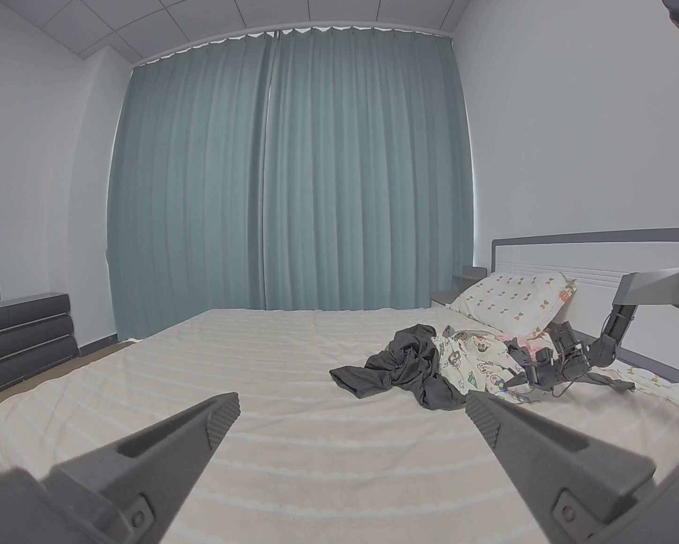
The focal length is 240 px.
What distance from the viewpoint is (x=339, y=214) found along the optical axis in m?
1.783

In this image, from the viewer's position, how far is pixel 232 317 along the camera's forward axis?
4.535ft

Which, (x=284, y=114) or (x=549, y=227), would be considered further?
(x=284, y=114)

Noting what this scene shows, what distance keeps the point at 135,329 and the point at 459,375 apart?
2661 millimetres

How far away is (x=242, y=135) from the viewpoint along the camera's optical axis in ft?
5.692

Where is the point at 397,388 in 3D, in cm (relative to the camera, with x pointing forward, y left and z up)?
(59.5, -15.3, -31.0)

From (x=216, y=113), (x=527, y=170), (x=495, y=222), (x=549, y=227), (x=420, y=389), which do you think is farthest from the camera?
(x=216, y=113)

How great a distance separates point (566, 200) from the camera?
2.723 feet

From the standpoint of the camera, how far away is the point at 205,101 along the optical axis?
1.713 meters

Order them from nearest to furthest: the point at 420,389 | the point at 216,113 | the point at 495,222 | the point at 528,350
the point at 420,389 < the point at 528,350 < the point at 495,222 < the point at 216,113

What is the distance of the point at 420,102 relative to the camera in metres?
1.711

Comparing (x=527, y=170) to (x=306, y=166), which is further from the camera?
(x=306, y=166)

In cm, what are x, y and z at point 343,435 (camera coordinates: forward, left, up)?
(43.1, -0.5, -32.9)

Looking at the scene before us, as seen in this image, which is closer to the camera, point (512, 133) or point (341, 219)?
point (512, 133)

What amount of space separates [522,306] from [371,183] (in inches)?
52.12

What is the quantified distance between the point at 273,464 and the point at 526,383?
60.2cm

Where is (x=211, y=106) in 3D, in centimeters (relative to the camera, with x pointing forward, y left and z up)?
(171.6, 112.1, 143.1)

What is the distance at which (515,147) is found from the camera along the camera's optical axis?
116.4cm

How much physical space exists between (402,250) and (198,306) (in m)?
1.709

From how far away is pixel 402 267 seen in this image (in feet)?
5.942

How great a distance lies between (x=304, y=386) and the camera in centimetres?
63.0

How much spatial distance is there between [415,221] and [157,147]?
7.723ft

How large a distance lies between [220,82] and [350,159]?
1416 mm
